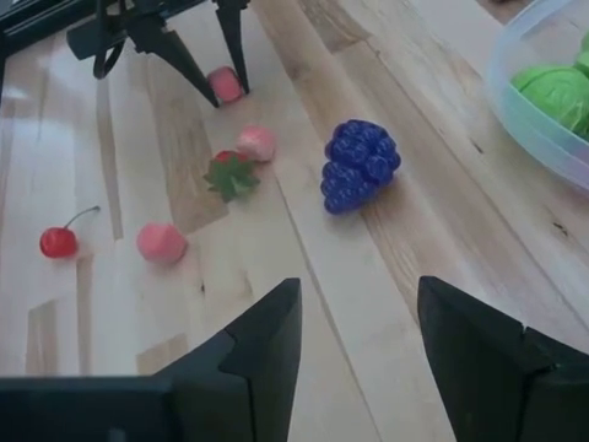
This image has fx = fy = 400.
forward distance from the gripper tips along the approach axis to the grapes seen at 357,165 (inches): 5.8
